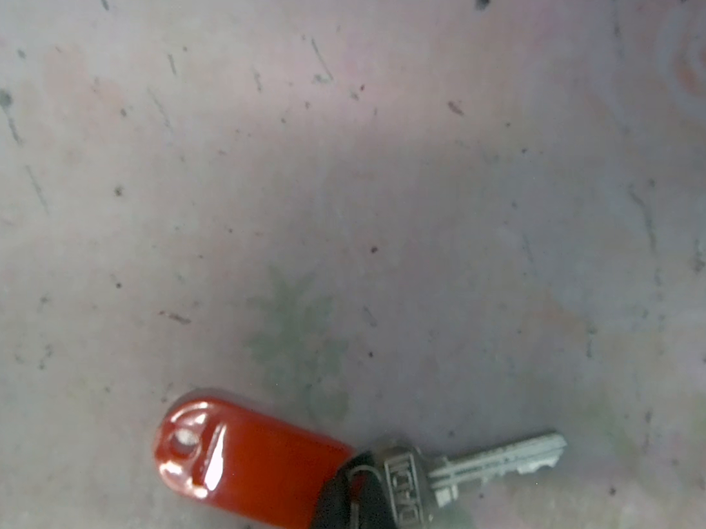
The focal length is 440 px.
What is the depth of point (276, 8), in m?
0.085
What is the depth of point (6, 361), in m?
0.092
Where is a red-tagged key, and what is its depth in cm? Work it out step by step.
Location: (235, 457)
Edge pixels: (227, 510), (267, 415)
Apparent size = sqrt((267 - 227)**2 + (510 - 415)**2) = 103 px
Real size ~ 2.2 cm
Distance from the camera = focal length * real size / apparent size = 440 * 2.2 / 103 = 9.4 cm
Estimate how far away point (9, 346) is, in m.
0.092
